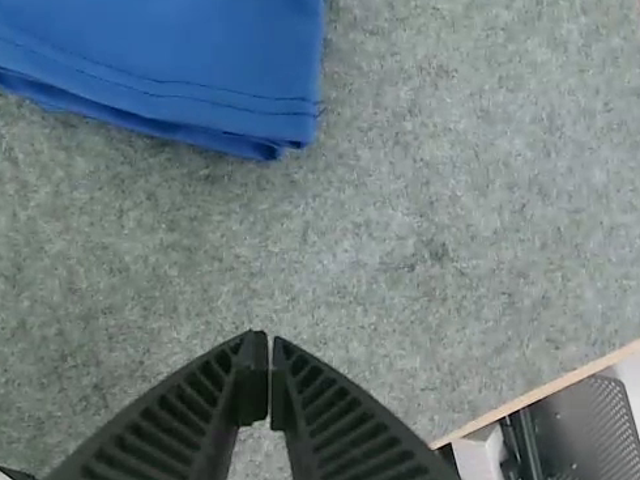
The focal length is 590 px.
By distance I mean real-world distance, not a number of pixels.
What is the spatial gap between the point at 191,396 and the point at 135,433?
0.013 metres

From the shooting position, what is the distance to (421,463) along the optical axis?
0.305 ft

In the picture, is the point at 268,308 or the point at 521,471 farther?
the point at 521,471

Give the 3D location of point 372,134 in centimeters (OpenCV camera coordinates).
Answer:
(2.8, -5.5, 31.2)

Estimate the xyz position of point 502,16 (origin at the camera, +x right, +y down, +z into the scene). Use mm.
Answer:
(102, -126, 344)

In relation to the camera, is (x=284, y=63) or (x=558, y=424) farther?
(x=558, y=424)

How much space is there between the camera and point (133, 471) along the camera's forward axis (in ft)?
0.291

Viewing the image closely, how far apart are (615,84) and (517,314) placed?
15.7cm

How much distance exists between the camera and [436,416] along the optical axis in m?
0.332

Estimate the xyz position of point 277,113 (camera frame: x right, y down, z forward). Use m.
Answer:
(-0.018, -0.055, 0.256)

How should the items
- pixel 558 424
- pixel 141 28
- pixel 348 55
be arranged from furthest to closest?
1. pixel 558 424
2. pixel 348 55
3. pixel 141 28

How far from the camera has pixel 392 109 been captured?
0.317 metres

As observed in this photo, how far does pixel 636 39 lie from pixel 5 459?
0.419 metres

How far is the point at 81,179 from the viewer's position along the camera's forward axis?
25.3cm

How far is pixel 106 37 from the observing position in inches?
9.17

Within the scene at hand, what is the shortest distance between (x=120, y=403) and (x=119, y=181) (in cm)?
9.8

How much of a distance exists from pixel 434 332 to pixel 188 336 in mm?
137

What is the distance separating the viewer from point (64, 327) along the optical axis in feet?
0.821

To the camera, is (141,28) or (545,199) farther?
(545,199)

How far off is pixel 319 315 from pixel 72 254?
0.122 m

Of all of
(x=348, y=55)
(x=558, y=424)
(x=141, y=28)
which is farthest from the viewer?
(x=558, y=424)

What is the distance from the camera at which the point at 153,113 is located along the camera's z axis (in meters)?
0.240

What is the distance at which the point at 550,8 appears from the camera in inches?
14.07
